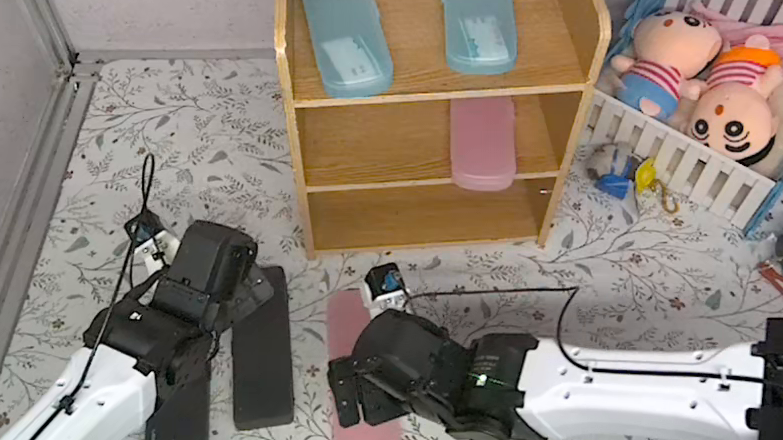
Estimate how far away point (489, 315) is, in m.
0.95
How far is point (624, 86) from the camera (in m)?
1.04
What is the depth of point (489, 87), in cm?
76.8
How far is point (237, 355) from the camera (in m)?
0.89
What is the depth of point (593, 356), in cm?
55.2
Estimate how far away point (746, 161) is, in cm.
97.9
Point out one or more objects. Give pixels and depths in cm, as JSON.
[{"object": "white and blue crib basket", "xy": [721, 65], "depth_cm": 104.6}, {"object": "orange plush doll black hair", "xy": [744, 109], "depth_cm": 98.5}, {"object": "wooden three-tier shelf", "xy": [376, 176], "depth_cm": 87.7}, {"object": "pink plush pig doll", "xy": [671, 48], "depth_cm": 105.0}, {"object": "small blue yellow toy", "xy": [638, 174], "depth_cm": 104.0}]
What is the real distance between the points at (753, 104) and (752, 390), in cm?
61.5
